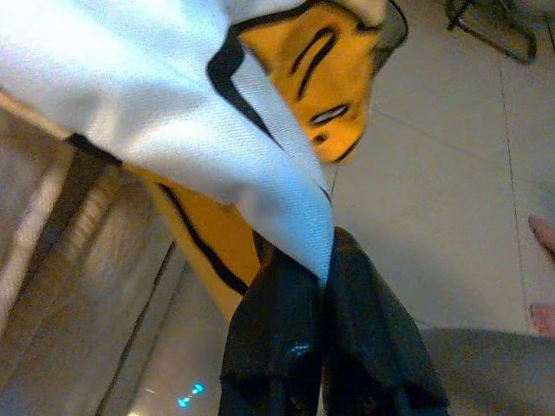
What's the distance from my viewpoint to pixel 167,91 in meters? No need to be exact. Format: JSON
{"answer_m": 0.06}
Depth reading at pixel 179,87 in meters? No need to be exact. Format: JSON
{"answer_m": 0.07}
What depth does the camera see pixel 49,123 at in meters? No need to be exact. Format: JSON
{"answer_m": 0.07}
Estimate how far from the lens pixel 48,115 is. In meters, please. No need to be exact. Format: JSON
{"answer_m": 0.07}
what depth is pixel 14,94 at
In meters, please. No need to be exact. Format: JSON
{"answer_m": 0.07}
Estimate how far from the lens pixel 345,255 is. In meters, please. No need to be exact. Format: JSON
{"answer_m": 0.07}
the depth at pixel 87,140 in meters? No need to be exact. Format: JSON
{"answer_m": 0.07}
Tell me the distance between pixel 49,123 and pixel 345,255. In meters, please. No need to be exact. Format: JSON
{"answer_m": 0.06}
